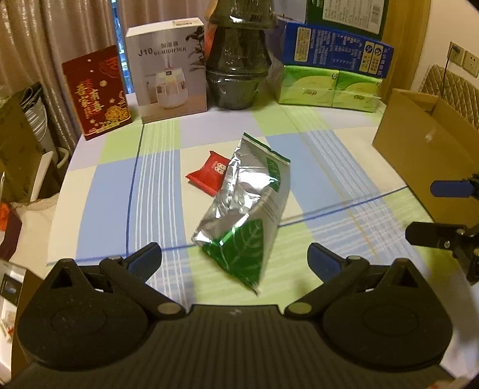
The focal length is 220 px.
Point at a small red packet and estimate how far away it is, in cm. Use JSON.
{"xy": [208, 179], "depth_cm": 28.4}
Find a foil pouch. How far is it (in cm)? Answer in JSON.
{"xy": [236, 231], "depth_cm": 20.5}
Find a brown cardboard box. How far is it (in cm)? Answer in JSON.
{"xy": [424, 139], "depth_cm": 24.6}
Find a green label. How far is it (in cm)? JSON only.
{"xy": [275, 176], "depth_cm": 25.3}
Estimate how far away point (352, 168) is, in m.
0.33
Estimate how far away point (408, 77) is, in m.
0.69
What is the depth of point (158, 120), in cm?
40.2
